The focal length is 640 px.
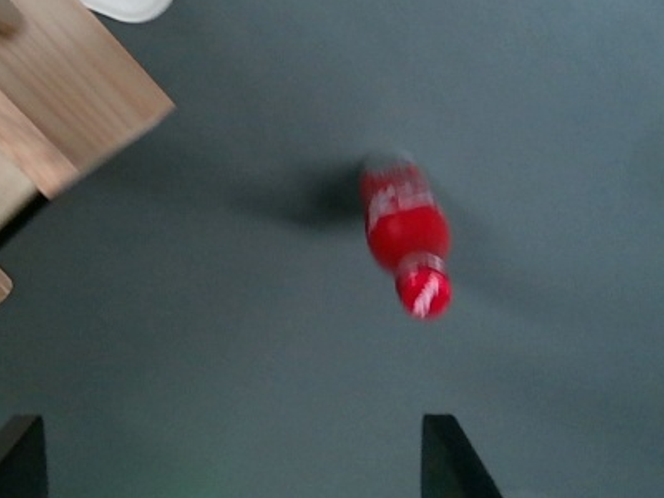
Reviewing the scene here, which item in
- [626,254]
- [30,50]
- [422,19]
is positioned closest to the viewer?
[30,50]

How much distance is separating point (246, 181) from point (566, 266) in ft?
0.91

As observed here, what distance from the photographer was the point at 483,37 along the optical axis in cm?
47.9

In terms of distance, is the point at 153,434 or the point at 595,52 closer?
the point at 595,52

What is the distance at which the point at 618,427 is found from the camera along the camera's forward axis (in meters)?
0.62

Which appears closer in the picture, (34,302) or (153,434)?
(34,302)

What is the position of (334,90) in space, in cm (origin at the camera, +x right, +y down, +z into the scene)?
(0.1, -12.3, 49.2)

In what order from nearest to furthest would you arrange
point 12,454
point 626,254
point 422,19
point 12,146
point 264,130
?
point 12,454 → point 12,146 → point 422,19 → point 264,130 → point 626,254

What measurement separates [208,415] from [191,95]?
308 millimetres

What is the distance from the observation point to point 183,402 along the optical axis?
61.0cm

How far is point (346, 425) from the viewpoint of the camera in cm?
62.1

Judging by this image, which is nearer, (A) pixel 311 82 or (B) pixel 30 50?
(B) pixel 30 50

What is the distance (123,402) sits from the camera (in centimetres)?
61.0

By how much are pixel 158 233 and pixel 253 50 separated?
17.5 cm

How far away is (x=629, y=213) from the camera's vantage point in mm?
537

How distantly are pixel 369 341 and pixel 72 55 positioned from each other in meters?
0.40

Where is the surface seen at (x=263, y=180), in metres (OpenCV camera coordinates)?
(-0.057, -0.057, 0.521)

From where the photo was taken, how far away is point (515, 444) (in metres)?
0.63

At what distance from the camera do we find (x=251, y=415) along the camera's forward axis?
61.6cm

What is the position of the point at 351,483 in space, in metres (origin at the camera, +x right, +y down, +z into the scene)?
(0.017, 0.231, 0.649)

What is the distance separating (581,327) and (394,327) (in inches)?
6.31

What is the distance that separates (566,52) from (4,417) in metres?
0.61

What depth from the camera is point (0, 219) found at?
0.23m
